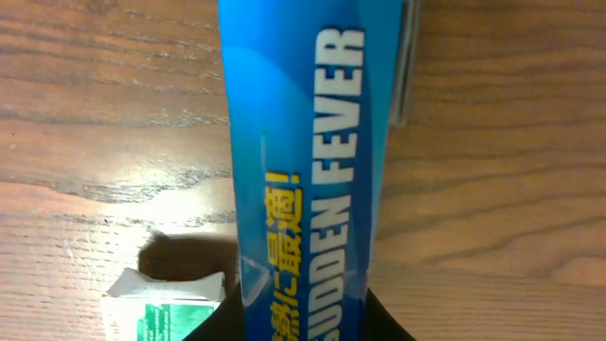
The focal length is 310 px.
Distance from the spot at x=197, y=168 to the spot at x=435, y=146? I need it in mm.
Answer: Straight line: 116mm.
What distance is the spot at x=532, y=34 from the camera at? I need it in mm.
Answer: It's about 139mm away.
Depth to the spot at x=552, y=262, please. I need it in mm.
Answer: The camera is 175mm from the spot at x=552, y=262.
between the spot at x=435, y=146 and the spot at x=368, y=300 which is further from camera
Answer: The spot at x=435, y=146 lies farther out.
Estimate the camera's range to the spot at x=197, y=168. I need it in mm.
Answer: The camera is 147mm from the spot at x=197, y=168.
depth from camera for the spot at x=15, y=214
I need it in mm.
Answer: The camera is 148mm from the spot at x=15, y=214.
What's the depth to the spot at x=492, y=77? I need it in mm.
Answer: Estimated at 143mm.
